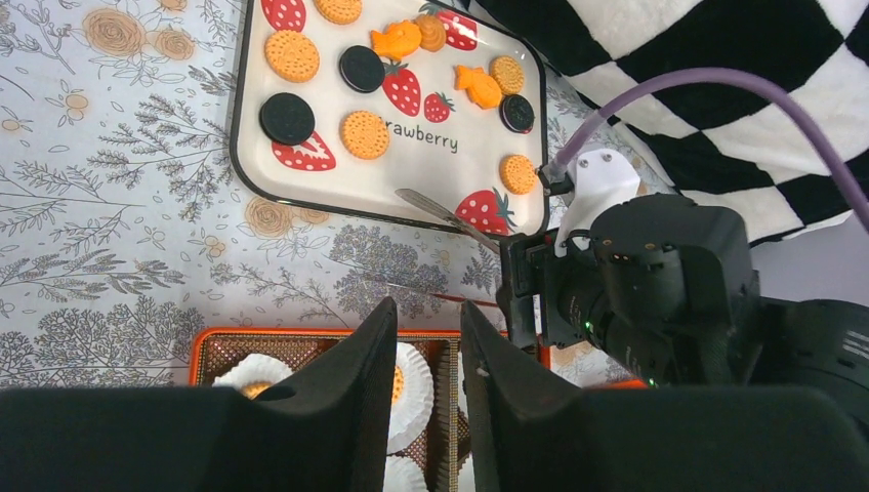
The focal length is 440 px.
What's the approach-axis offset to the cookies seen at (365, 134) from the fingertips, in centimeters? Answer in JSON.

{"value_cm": 28}

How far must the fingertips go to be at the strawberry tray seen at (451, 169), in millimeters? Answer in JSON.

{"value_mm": 353}

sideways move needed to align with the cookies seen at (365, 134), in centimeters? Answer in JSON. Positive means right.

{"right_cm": -7}

